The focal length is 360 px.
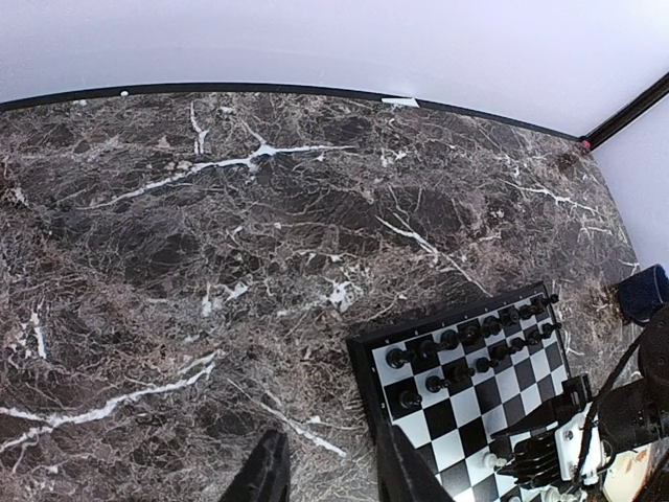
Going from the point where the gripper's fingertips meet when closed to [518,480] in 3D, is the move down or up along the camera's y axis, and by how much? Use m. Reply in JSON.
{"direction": "down", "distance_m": 0.094}

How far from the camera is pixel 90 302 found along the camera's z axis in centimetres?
24.5

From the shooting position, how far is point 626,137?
0.62m

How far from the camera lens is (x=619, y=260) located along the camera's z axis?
53.1 cm

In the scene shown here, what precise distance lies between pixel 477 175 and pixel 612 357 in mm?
371

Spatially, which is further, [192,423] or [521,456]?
[192,423]

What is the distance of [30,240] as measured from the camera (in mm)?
241

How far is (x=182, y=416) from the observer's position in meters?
0.24

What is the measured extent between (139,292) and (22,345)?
0.12m

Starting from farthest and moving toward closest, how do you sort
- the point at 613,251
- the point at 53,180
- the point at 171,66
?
1. the point at 613,251
2. the point at 171,66
3. the point at 53,180

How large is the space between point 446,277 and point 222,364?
0.24m

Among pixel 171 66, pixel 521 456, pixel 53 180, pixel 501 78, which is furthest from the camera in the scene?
pixel 501 78

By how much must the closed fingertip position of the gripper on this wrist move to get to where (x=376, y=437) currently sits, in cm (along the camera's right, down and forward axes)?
(4.0, 9.9, 17.6)

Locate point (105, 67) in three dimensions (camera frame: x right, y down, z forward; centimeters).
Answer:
(-23.7, -19.8, 30.1)

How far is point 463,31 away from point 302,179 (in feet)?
0.95

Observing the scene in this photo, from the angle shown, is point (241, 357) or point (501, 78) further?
point (501, 78)

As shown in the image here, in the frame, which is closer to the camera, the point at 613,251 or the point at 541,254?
the point at 541,254

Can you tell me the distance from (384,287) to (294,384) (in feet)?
0.41

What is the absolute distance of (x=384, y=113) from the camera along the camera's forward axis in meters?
0.43

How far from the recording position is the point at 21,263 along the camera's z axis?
0.23 metres

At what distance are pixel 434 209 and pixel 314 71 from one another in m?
0.22

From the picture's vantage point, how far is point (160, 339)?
25.6 centimetres

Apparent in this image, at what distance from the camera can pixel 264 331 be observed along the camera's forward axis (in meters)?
0.29

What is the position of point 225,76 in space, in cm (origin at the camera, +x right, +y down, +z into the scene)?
(-11.8, -20.5, 37.6)

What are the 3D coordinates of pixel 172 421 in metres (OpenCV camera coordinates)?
(-0.116, 0.129, 0.236)

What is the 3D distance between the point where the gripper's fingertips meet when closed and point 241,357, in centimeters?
19.5

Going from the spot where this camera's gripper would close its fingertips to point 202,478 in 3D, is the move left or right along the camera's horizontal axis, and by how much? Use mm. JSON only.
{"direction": "left", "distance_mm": 96}
